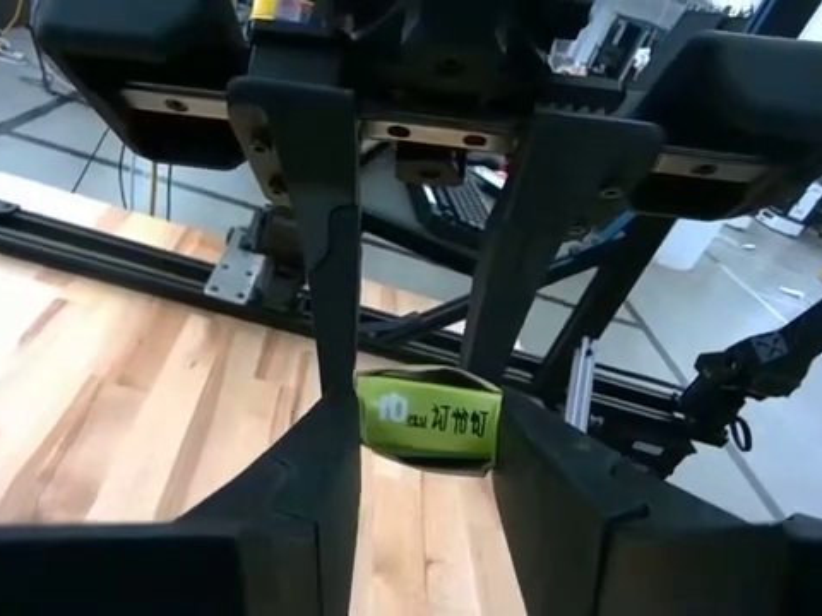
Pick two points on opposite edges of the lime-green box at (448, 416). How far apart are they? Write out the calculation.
Actual size: about 2.3 cm
Opposite edges: (361, 409), (497, 420)
Size in pixels = sqrt((497 - 361)^2 + (420 - 409)^2) = 136 px
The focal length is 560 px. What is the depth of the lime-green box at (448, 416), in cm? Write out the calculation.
Depth = focal length * actual size / size in pixels = 560 * 2.3 / 136 = 9.5 cm
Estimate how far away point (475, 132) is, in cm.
13.9
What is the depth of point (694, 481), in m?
2.15
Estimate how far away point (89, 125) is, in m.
3.13
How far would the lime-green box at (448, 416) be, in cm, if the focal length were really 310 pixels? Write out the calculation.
Depth = focal length * actual size / size in pixels = 310 * 2.3 / 136 = 5.2 cm
